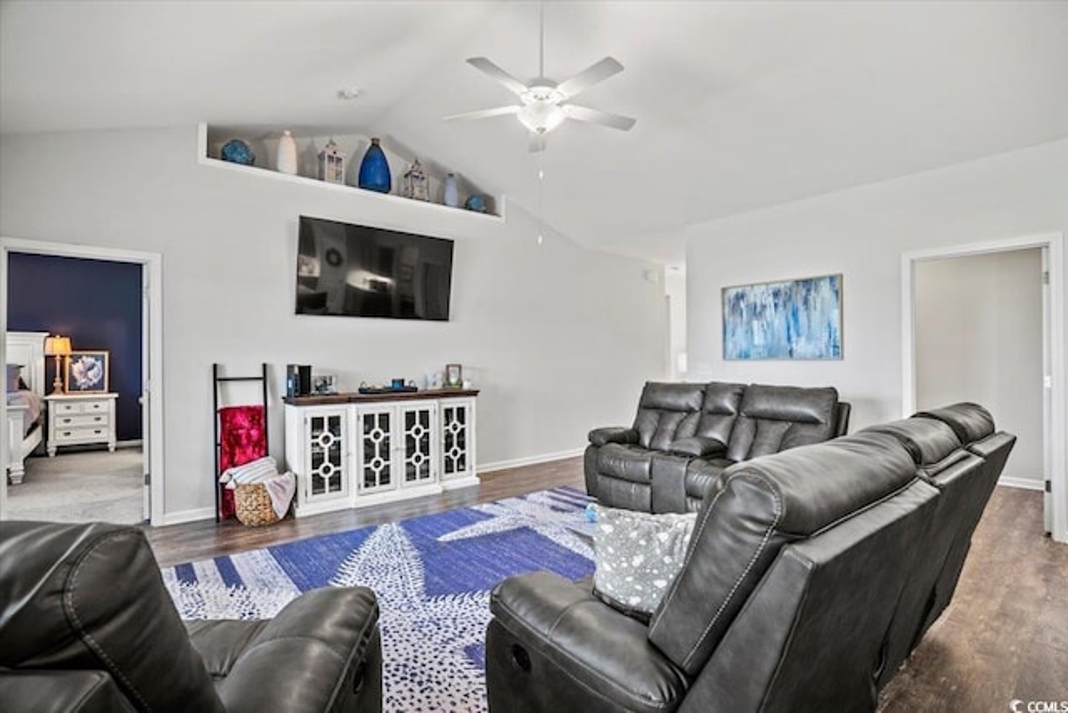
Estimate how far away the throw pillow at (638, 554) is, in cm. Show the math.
Endpoints: (645, 512), (645, 617)
Physical span ≈ 26.4 cm
Apparent span = 617 − 512 = 105 px
Focal length ≈ 530 px
Distance from the camera = focal length × physical span / apparent span = 530 × 26.4 / 105 = 133.3 cm
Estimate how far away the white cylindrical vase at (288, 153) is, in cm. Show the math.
Endpoints: (287, 130), (287, 174)
Physical span ≈ 36.9 cm
Apparent span = 174 − 130 = 44 px
Distance from the camera = focal length × physical span / apparent span = 530 × 36.9 / 44 = 444.5 cm
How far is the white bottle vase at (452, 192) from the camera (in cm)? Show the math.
Endpoints: (451, 173), (451, 207)
Physical span ≈ 35.4 cm
Apparent span = 207 − 173 = 34 px
Distance from the camera = focal length × physical span / apparent span = 530 × 35.4 / 34 = 551.8 cm
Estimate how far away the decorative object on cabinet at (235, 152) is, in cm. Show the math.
Endpoints: (219, 157), (255, 157)
Physical span ≈ 28.6 cm
Apparent span = 255 − 219 = 36 px
Distance from the camera = focal length × physical span / apparent span = 530 × 28.6 / 36 = 421.1 cm
